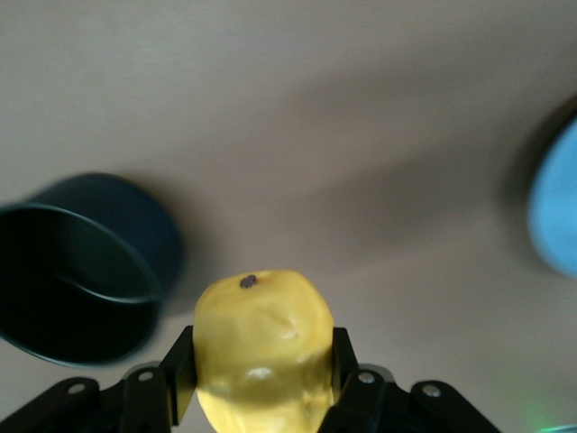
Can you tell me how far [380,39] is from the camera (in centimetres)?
27.0

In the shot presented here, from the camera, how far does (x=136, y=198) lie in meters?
0.32

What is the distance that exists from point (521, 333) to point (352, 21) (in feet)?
1.24

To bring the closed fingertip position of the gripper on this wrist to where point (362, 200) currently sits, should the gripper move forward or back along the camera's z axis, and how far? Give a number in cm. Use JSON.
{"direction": "forward", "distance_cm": 16.6}

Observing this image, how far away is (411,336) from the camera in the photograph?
0.40m

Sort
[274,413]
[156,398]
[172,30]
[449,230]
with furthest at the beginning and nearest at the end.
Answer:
[449,230] > [172,30] > [274,413] > [156,398]

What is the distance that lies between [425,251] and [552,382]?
0.26 m

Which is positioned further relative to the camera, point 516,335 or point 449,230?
point 516,335

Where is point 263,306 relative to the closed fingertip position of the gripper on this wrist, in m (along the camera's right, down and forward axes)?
(0.000, -0.025, -0.026)

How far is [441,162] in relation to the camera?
1.019 ft

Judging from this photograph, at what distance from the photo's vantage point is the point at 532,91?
0.28 meters

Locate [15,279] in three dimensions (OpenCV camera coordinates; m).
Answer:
(-0.262, 0.058, 0.330)

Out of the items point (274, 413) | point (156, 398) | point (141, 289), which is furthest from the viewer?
point (141, 289)

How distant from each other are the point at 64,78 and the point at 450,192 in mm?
354

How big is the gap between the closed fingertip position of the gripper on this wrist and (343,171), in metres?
0.19

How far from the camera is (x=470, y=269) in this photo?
1.175 feet

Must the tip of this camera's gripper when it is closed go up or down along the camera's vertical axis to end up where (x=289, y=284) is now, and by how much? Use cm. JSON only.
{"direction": "up", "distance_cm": 3.2}

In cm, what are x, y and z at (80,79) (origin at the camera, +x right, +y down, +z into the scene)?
(-17.8, -11.7, 29.3)

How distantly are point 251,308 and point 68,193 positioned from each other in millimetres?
227

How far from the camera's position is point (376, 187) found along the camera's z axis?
32.3cm

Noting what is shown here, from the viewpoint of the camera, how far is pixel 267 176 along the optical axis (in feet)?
1.06

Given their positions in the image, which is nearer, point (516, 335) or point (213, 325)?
point (213, 325)

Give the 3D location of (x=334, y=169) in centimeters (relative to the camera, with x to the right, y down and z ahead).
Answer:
(4.0, -4.4, 31.8)

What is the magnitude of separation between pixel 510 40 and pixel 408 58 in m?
0.08

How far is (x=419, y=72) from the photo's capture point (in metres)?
0.28

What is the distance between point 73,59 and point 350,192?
0.860 ft
